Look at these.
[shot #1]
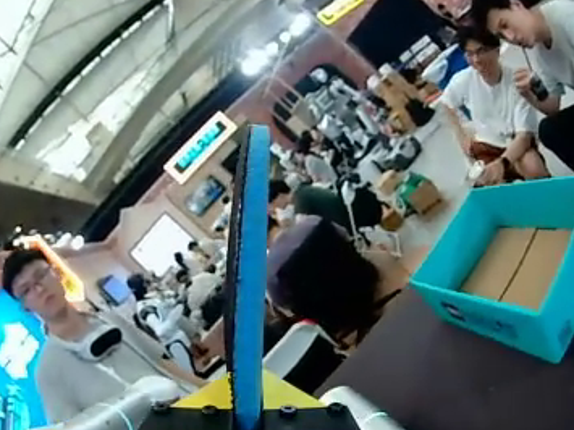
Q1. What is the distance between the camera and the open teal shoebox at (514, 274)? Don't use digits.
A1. sixty-two centimetres

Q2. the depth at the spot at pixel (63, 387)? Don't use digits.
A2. seventy-nine centimetres

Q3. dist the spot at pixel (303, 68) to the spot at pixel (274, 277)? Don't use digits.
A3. five hundred seventy-three centimetres

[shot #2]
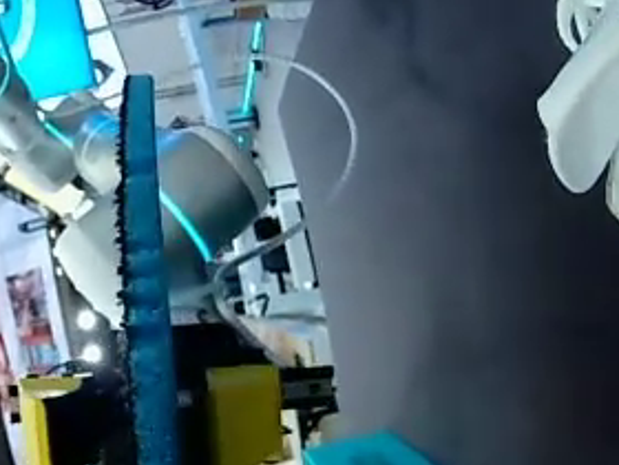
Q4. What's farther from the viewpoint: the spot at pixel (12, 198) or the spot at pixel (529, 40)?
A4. the spot at pixel (12, 198)

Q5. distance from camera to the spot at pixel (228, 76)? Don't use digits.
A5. four hundred eighty-nine centimetres

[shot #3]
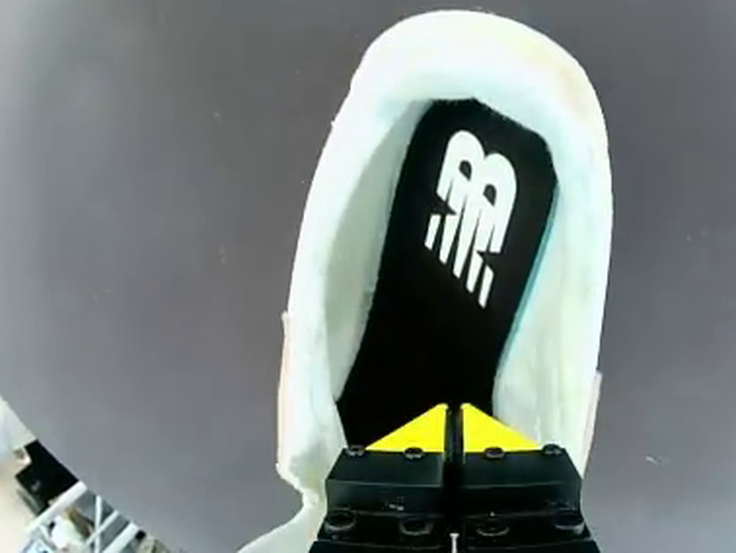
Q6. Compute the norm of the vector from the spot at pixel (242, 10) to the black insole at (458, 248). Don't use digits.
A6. eighteen centimetres

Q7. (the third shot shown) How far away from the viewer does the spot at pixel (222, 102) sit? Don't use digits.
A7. twenty centimetres

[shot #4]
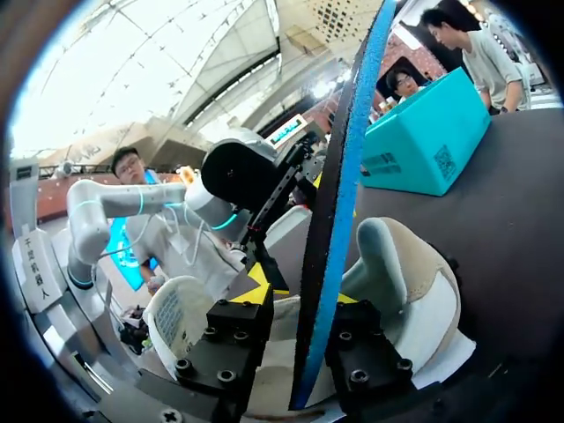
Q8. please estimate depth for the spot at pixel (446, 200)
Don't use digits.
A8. twenty-one centimetres

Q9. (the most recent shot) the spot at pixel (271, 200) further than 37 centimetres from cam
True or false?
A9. false

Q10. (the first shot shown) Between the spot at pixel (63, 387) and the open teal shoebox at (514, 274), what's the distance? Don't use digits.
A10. one hundred twenty-seven centimetres

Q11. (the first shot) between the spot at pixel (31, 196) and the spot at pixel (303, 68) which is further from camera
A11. the spot at pixel (303, 68)

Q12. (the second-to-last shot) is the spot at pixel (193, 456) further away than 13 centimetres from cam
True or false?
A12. true

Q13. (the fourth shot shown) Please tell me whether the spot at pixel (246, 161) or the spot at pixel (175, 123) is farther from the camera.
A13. the spot at pixel (175, 123)

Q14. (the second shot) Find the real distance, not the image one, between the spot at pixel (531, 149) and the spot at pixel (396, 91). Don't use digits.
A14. twenty-one centimetres

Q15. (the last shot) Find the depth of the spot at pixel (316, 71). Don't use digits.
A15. five hundred twenty-nine centimetres

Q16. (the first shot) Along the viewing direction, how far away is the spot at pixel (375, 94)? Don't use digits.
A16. five hundred fourteen centimetres

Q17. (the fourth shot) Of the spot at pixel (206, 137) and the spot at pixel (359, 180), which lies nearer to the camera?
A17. the spot at pixel (359, 180)

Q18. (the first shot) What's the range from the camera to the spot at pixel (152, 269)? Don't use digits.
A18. six hundred ninety-five centimetres

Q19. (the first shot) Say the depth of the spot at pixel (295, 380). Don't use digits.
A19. one hundred thirty-seven centimetres

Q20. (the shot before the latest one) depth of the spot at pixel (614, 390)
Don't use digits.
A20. eighteen centimetres

